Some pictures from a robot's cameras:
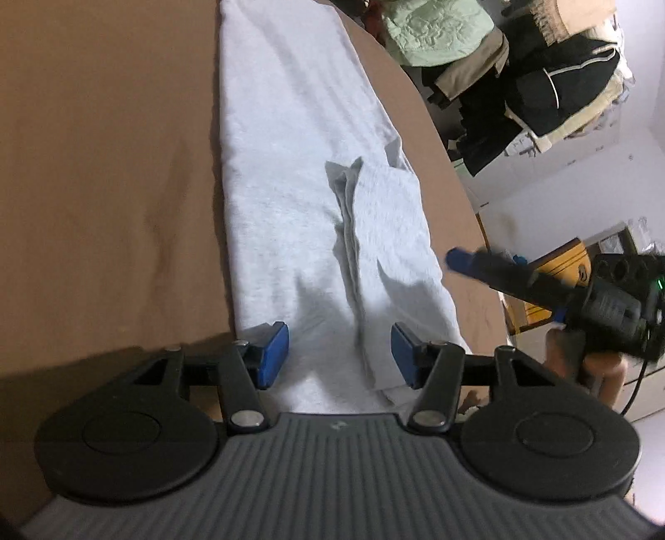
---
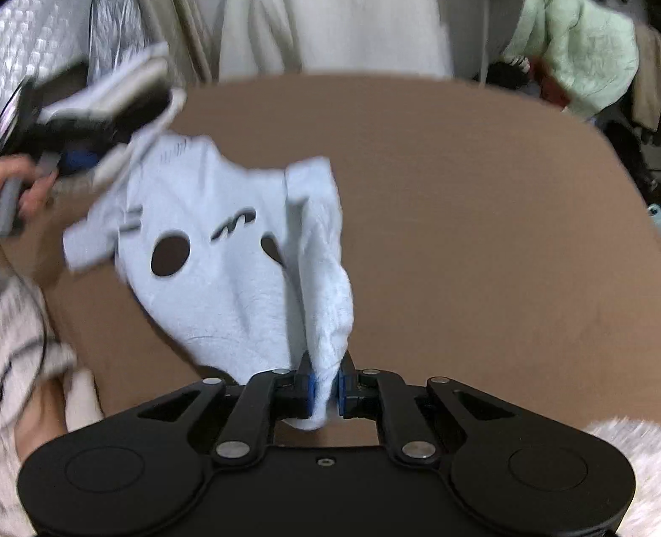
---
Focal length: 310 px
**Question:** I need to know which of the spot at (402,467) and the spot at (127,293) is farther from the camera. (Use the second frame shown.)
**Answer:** the spot at (127,293)

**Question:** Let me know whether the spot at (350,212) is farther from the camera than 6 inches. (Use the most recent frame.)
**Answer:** yes

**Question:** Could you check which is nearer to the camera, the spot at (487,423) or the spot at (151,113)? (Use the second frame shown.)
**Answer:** the spot at (487,423)

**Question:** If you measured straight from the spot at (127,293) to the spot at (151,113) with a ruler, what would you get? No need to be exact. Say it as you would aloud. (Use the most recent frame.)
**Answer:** twenty-one inches

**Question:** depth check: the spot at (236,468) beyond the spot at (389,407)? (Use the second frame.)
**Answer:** no

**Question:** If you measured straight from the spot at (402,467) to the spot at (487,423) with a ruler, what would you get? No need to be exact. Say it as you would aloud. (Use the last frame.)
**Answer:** one inch

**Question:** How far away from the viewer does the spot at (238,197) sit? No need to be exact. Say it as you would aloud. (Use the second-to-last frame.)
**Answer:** seven inches

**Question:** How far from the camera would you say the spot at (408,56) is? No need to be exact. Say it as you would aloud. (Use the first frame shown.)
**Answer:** forty inches

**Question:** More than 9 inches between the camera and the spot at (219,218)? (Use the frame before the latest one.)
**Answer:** no

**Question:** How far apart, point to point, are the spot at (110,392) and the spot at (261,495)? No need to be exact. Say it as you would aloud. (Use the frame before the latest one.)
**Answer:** two inches

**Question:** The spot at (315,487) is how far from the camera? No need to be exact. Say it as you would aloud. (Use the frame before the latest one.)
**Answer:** two inches

